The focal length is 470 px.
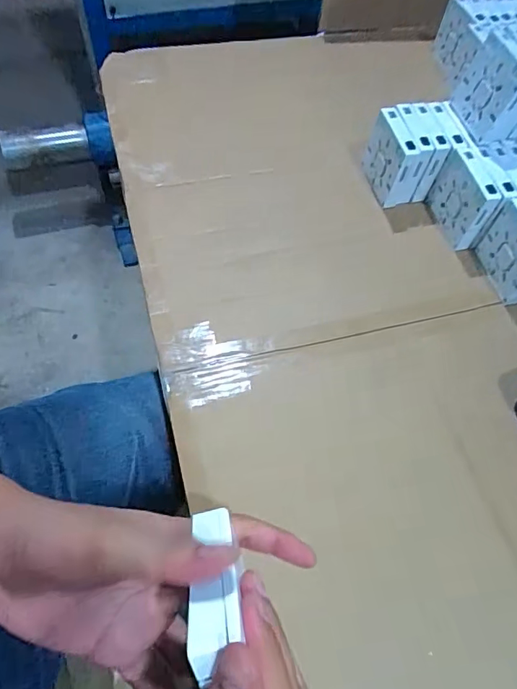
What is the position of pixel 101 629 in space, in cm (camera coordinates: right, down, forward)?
(-8.4, 15.2, 25.3)

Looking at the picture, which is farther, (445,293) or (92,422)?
(445,293)

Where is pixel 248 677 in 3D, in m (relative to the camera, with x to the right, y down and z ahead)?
(-0.004, 0.127, 0.181)

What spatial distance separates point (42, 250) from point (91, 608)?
1451mm

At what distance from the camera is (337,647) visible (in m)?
0.424

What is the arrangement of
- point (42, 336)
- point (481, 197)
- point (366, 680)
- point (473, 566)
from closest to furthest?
point (366, 680) < point (473, 566) < point (481, 197) < point (42, 336)

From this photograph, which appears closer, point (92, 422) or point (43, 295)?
point (92, 422)

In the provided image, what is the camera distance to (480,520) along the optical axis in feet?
1.531

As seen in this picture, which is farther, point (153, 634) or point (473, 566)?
point (473, 566)

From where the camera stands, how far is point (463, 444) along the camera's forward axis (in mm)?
486

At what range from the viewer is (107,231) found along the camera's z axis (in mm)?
1516

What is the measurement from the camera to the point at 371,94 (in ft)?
2.613

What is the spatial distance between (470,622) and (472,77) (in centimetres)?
57.9

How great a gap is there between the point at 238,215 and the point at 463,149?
277 millimetres

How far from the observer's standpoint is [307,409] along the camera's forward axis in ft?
1.615

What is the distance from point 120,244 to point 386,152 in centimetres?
108.9

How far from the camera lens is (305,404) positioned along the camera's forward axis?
49.2 centimetres

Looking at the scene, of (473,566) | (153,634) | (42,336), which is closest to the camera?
(153,634)

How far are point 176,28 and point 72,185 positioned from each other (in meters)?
0.615

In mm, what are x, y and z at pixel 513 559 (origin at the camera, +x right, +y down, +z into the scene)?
(239, 201, 445)

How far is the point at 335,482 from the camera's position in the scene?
0.488 m

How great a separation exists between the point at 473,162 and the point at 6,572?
0.592 metres

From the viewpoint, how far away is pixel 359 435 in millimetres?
496
